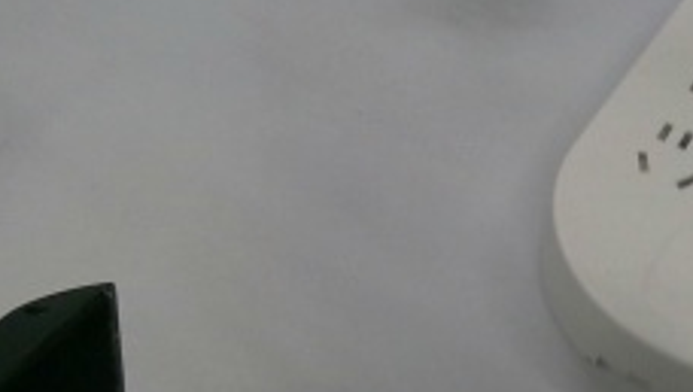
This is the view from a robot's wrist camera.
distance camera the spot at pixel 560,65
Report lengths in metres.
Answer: 0.262 metres
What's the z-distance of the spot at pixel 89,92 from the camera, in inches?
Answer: 11.4 inches
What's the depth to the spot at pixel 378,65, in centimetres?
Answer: 27.5 centimetres
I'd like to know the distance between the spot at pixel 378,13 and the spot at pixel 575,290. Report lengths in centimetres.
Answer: 16.7 centimetres
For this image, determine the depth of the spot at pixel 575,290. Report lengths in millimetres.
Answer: 174 millimetres
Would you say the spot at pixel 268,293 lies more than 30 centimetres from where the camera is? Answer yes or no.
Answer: No
